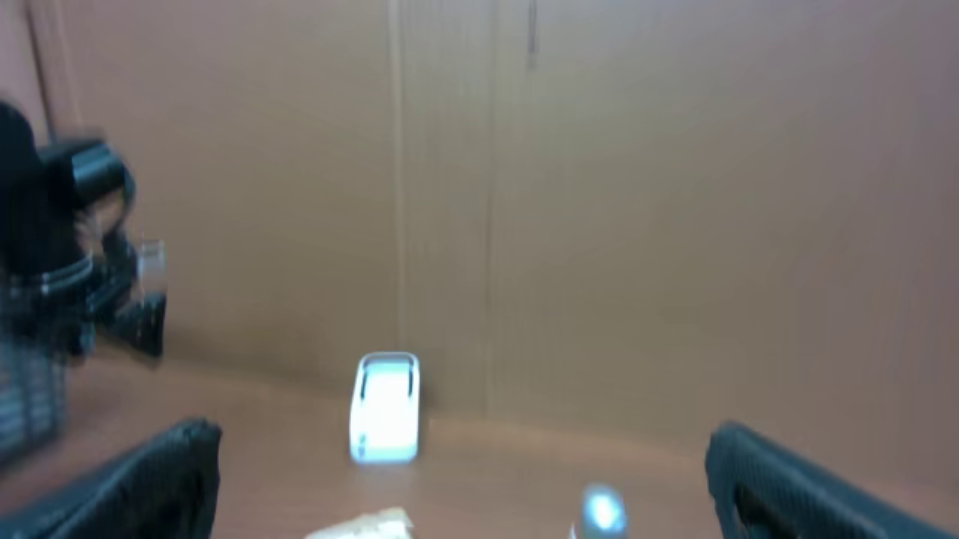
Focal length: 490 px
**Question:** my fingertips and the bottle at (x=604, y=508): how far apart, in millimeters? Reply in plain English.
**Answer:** That's about 293 mm.

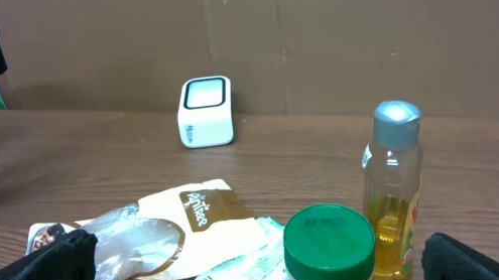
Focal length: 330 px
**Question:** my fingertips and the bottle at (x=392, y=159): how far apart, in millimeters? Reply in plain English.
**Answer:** That's about 160 mm.

